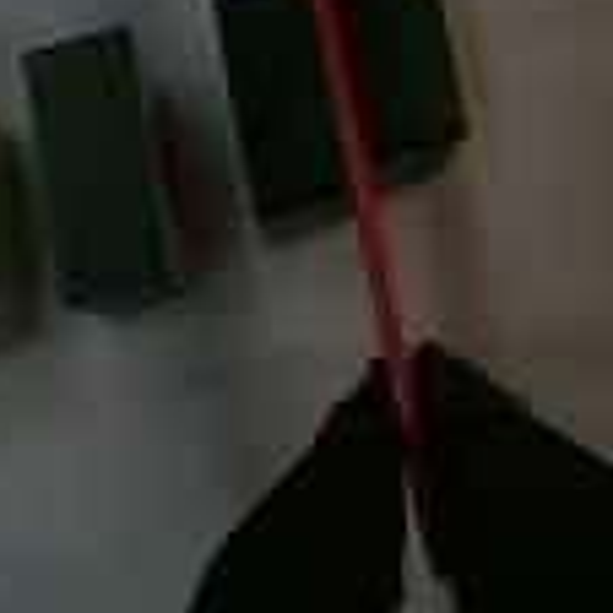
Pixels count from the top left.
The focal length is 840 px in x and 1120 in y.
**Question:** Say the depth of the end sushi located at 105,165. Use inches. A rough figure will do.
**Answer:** Approximately 6 inches.

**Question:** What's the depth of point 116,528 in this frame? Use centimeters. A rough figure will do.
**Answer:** Looks like 18 centimeters.

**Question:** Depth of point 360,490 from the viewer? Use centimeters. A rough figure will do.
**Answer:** 10 centimeters.

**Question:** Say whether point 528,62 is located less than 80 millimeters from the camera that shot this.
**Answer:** No.

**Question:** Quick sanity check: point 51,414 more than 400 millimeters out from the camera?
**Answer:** No.

